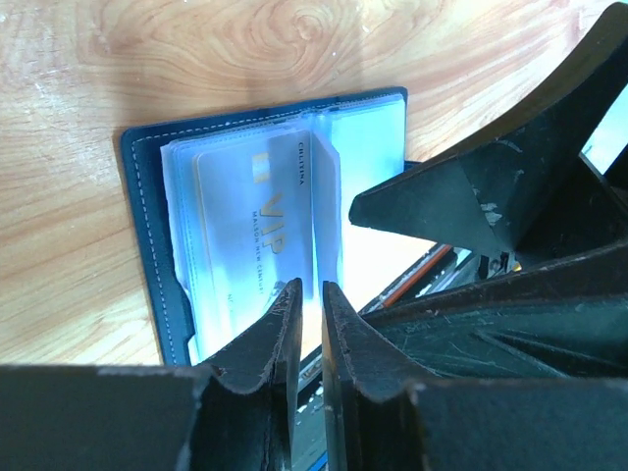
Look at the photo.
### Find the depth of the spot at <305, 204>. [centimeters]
18.6 cm

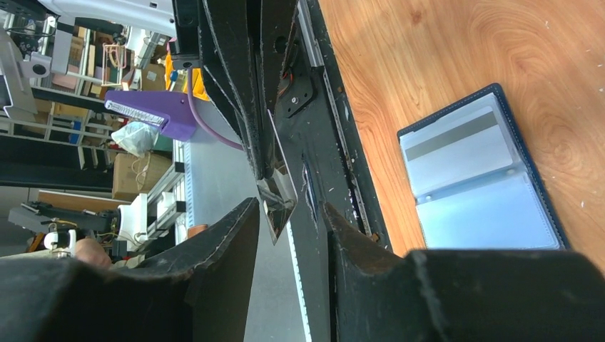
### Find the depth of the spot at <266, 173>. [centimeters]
18.6 cm

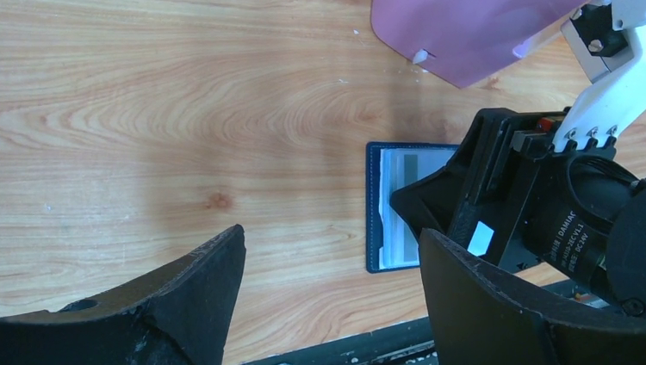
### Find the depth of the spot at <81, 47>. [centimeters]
21.9 cm

